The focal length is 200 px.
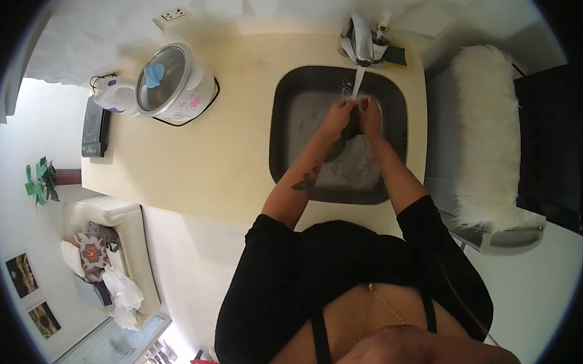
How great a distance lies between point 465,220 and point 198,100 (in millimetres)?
703

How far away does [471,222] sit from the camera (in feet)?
0.938

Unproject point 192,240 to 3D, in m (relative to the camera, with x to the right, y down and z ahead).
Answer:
(-0.823, 0.485, 1.443)

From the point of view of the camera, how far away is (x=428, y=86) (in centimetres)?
43.0

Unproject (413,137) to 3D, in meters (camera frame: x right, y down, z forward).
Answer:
(0.338, -0.126, 0.464)

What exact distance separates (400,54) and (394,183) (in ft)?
1.240

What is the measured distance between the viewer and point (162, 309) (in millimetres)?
1576

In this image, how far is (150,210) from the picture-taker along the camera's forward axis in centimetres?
146.0

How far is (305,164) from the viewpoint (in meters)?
0.370

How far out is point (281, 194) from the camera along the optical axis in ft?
1.174

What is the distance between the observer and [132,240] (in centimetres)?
128.8

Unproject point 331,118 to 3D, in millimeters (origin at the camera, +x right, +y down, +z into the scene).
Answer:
(83, -134, 393)

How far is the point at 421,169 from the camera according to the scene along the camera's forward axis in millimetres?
466

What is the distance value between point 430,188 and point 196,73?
0.668 meters

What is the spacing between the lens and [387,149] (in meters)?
0.396

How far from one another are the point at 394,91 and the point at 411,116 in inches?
6.68
